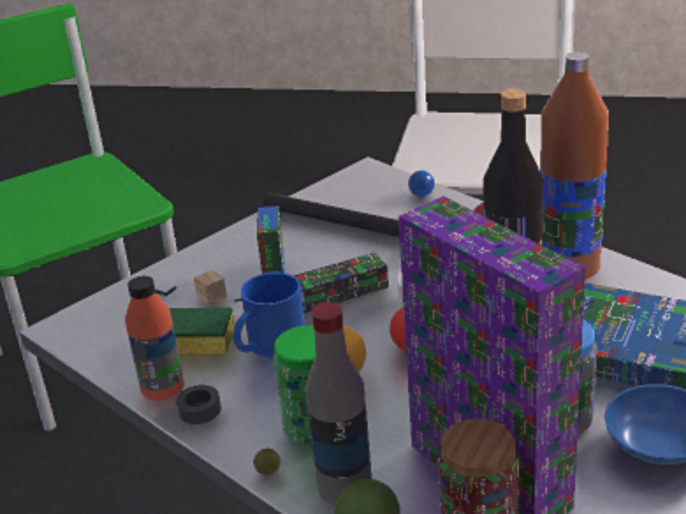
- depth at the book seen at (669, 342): 1.32 m
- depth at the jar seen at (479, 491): 1.02 m
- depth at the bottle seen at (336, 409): 1.10 m
